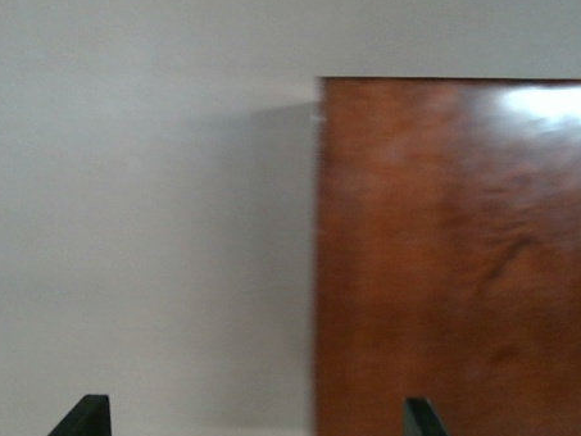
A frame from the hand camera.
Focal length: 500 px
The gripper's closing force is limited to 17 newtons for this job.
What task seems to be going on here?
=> Unclear; perhaps moving near a brown panel
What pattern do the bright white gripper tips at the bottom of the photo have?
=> The gripper tips are black, with no visible pattern.
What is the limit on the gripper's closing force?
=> The gripper's closing force is limited to 17 newtons.
How far is the point @ [482, 282] from where the picture was taken, in centimetres?
=> 37.4 cm.
What's the camera's distance to the spot at pixel [494, 253], in centimetres?
=> 37.1 cm.
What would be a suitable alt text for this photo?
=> A blurry close view of a glossy reddish-brown panel beside a plain pale surface, with two dark gripper tips at the bottom edge.
